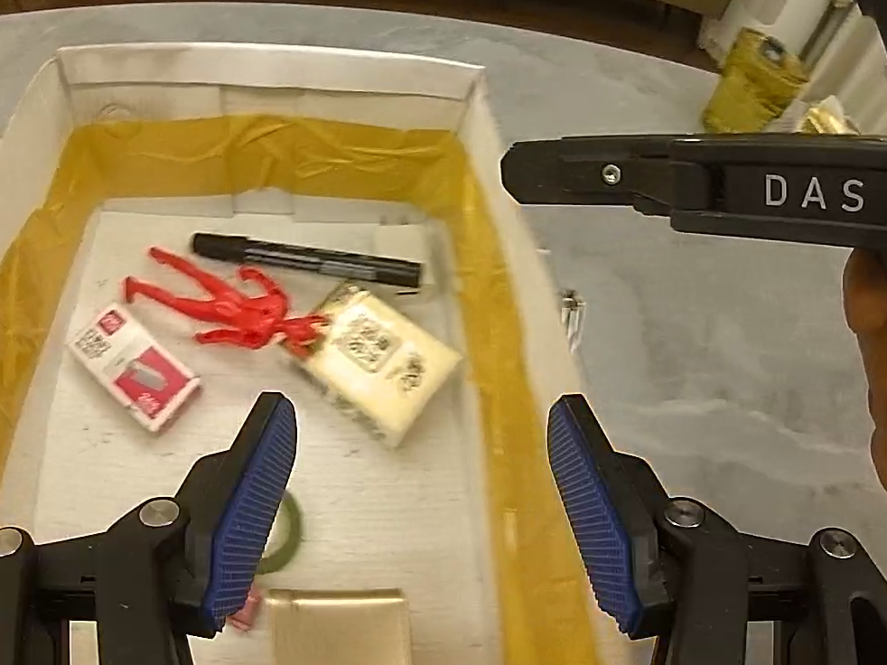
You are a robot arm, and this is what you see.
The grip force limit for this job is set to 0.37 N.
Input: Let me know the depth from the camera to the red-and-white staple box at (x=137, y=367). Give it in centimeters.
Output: 24.5 centimetres
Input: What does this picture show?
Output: It shows a gripper over an open box containing an assortment of small objects.
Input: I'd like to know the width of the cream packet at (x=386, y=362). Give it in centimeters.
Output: 6.3 centimetres
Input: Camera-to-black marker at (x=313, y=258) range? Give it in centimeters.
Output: 29.4 centimetres
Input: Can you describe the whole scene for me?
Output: A white box lined with yellowish tape sits on a grey marbled surface, holding a black marker, a red figure, small packets and a few other items. Black gripper fingers with blue ribbed pads reach in from the bottom, and another black tool comes in from the right.
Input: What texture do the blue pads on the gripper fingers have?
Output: They are covered in fine parallel ridges.
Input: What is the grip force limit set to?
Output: 0.37 N
